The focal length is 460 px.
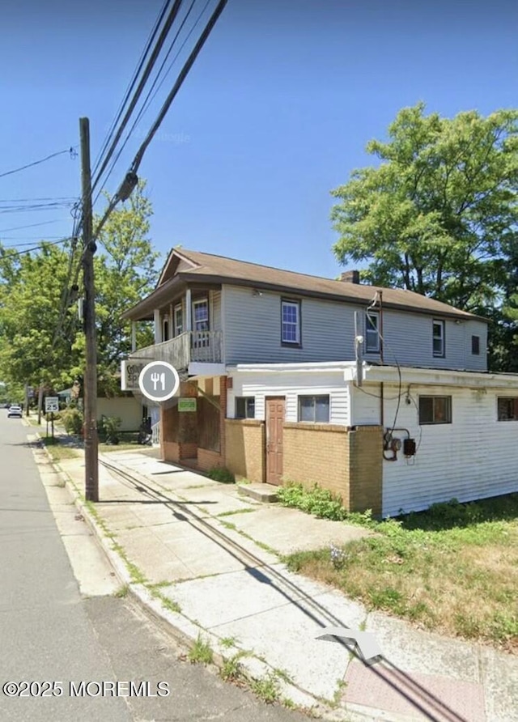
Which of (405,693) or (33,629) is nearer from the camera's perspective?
(405,693)

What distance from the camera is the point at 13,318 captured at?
77.9 feet

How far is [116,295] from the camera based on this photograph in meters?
26.9

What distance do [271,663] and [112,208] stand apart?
8106 millimetres

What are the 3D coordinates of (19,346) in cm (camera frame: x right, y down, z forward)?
(-1193, -75, 2311)

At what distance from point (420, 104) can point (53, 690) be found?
117 ft

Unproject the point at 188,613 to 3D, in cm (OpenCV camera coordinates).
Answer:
(-73, 264, 483)

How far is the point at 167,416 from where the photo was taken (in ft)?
57.8

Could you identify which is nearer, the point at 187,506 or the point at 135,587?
the point at 135,587

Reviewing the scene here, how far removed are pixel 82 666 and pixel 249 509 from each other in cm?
571

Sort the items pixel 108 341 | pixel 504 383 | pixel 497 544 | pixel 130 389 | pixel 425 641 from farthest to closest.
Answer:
1. pixel 108 341
2. pixel 130 389
3. pixel 504 383
4. pixel 497 544
5. pixel 425 641

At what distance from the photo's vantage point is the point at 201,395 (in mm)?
14375

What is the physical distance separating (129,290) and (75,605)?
75.6ft

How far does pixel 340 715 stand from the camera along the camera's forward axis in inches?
131

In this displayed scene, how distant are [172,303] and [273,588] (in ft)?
42.7

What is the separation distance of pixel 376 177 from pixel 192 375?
25025 millimetres

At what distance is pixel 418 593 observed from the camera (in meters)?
5.15

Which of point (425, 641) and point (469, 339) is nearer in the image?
point (425, 641)

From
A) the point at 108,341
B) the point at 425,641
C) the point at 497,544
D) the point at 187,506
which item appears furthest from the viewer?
the point at 108,341

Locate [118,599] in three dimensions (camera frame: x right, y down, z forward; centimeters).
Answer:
(-165, 280, 543)

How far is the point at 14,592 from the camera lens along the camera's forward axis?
557cm

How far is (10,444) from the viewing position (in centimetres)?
2575

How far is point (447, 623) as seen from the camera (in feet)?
14.9
